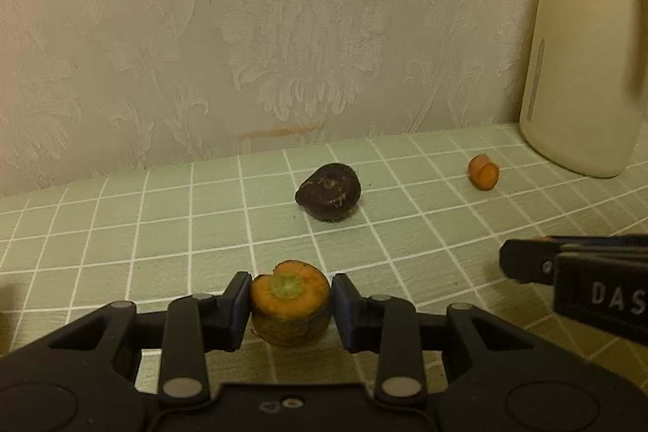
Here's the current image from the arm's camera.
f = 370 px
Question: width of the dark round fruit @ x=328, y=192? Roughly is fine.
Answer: About 4 centimetres.

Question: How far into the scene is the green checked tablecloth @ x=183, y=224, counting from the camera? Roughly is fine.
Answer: About 24 centimetres.

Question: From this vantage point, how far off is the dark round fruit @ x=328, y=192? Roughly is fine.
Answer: About 23 centimetres.

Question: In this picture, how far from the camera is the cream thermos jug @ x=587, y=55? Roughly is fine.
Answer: About 22 centimetres.

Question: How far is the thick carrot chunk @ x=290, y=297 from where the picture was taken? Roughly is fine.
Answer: About 13 centimetres.

